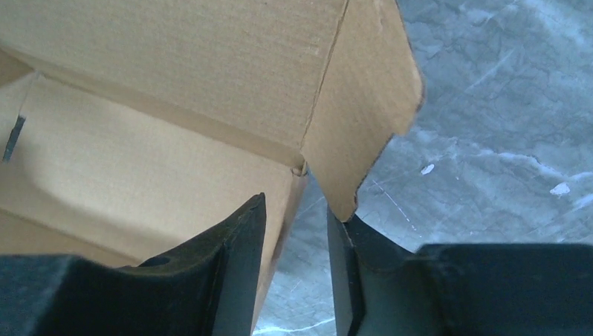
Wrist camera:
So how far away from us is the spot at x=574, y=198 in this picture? 17.7 cm from the camera.
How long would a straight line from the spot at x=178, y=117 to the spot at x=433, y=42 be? About 14.4 cm apart.
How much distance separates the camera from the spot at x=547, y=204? I'd say 18.1 cm.
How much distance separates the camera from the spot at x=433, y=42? 16.4 cm, roughly.
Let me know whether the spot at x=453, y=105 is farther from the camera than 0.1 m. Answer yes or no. yes
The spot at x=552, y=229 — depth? 18.5 cm.
